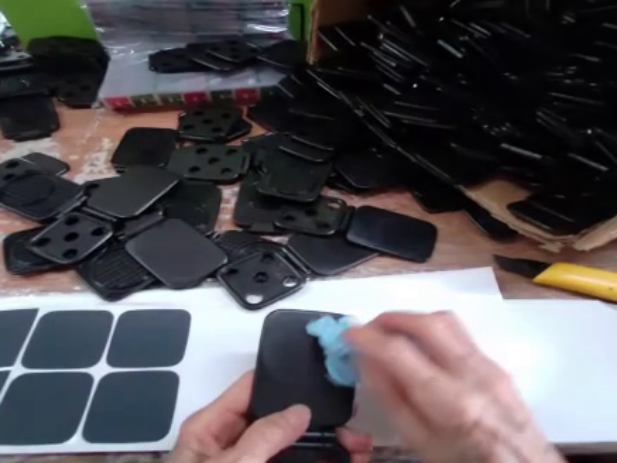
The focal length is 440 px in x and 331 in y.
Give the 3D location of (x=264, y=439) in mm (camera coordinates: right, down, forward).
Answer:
(-20, 132, 219)

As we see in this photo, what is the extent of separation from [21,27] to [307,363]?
2.077 feet

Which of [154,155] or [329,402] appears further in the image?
[154,155]

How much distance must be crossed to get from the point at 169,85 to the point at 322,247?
0.329m

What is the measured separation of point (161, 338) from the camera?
332 millimetres

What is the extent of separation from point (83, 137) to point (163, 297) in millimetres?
290

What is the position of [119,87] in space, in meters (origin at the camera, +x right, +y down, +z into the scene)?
(-0.216, -0.220, 0.506)

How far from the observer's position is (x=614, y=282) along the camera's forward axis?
1.182 ft

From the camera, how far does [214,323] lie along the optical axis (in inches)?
13.34

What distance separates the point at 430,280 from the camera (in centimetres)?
36.4

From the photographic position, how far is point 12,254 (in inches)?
14.86

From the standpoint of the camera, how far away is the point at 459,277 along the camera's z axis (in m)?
0.368

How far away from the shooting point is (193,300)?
35.2 centimetres

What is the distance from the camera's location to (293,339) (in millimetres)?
261

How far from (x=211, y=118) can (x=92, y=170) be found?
14.6 cm

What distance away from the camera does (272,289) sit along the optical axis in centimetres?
35.7

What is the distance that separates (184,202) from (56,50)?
36.0 cm

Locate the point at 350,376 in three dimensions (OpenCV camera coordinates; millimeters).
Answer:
(25, 110, 259)

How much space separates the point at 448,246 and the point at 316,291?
0.138 m
